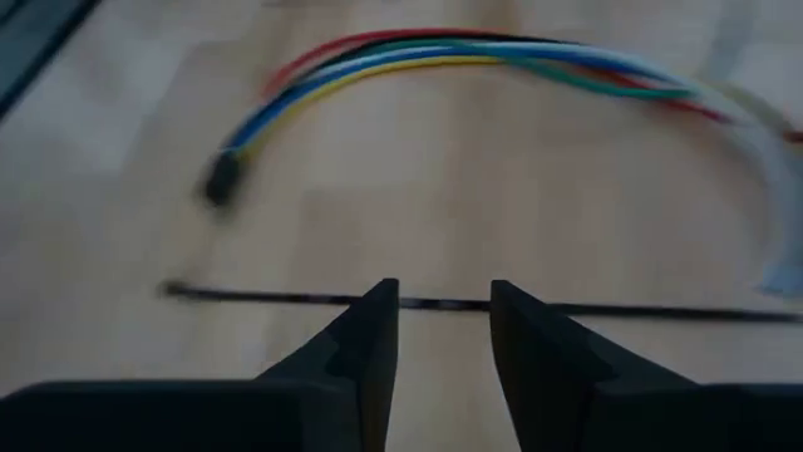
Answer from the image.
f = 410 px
[INFO] TCP correction for the ziptie located at 251,298 (millimetres; positive means right and down): (-90, 53)
[INFO] the ziptie located at 251,298 forward distance from tips along the gripper's pointing direction (millimetres): 89
